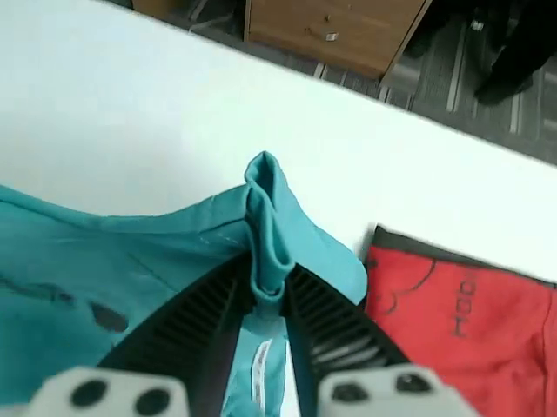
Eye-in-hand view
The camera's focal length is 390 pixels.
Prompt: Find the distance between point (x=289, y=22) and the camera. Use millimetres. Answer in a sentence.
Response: The camera is separated from point (x=289, y=22) by 1305 millimetres.

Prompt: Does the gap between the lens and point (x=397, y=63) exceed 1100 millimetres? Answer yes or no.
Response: yes

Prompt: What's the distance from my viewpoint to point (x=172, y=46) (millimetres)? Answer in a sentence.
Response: Point (x=172, y=46) has a depth from the camera of 432 millimetres.

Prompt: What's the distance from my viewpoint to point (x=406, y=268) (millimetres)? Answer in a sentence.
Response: The depth of point (x=406, y=268) is 332 millimetres.

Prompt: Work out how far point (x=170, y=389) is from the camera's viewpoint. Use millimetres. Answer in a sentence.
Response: Point (x=170, y=389) lies at roughly 73 millimetres from the camera.

